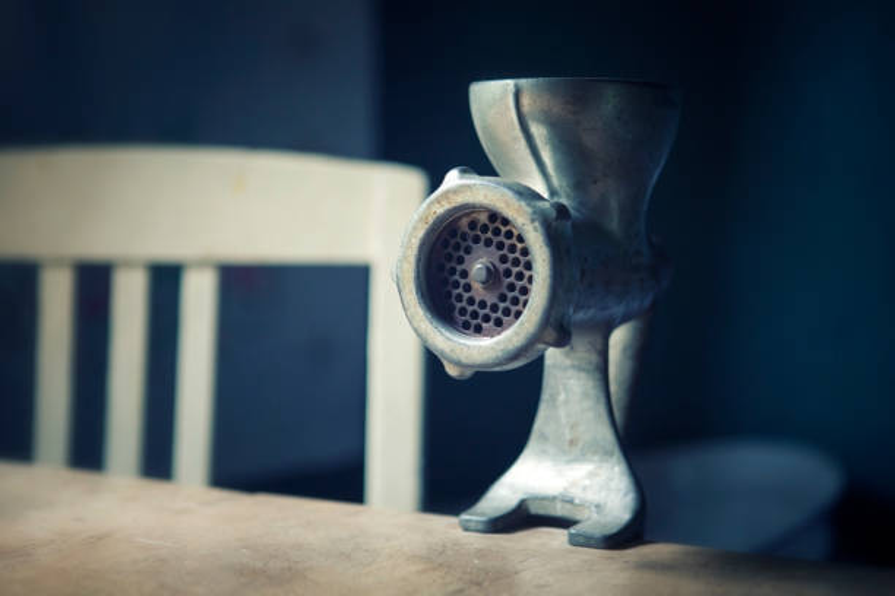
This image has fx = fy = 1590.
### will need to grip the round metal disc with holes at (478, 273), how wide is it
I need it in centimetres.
About 5.3 cm.

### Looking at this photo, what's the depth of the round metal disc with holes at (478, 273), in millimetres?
About 651 mm.

